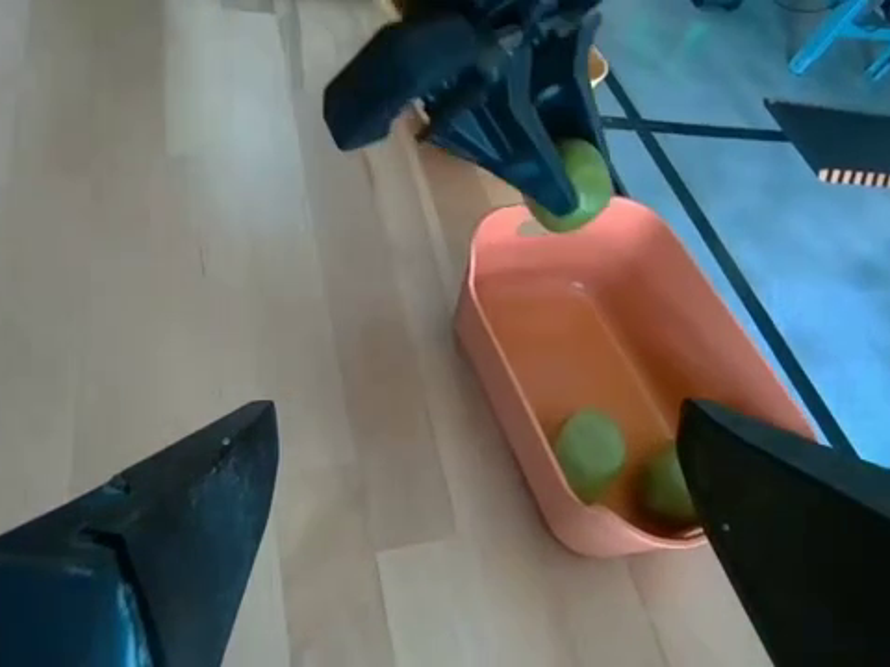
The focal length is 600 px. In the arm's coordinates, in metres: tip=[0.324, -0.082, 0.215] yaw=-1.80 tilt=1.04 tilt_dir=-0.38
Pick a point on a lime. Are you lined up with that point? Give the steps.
Lime: pixel (588, 447)
Where the gripper would land if it went straight down: (319, 650)
Offset right in the image ≈ 0.127 m
Offset up in the image ≈ 0.097 m
Image right, in the arm's axes = (cos(yaw), sin(yaw)) = (cos(-1.80), sin(-1.80)) = (-0.227, -0.974)
Image up, in the arm's axes = (-sin(yaw), cos(yaw)) = (0.974, -0.227)
Move = offset right × image right + offset up × image up = 0.127 × (-0.227, -0.974) + 0.097 × (0.974, -0.227) = (0.066, -0.146) m
New position = tip + move = (0.324, -0.082) + (0.066, -0.146) = (0.390, -0.228) m
Length of the move = √(0.066² + (-0.146)²) = 0.160 m
Lined up (within 0.02 m)? 0.160 ≥ 0.02, so no
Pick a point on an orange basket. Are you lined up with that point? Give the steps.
Orange basket: pixel (596, 325)
Where the gripper would land if it went straight down: (319, 650)
Offset right in the image ≈ 0.169 m
Offset up in the image ≈ 0.212 m
Image right, in the arm's axes = (cos(yaw), sin(yaw)) = (cos(-1.80), sin(-1.80)) = (-0.227, -0.974)
Image up, in the arm's axes = (-sin(yaw), cos(yaw)) = (0.974, -0.227)
Move = offset right × image right + offset up × image up = 0.169 × (-0.227, -0.974) + 0.212 × (0.974, -0.227) = (0.168, -0.213) m
New position = tip + move = (0.324, -0.082) + (0.168, -0.213) = (0.492, -0.295) m
Length of the move = √(0.168² + (-0.213)²) = 0.271 m
Lined up (within 0.02 m)? 0.271 ≥ 0.02, so no
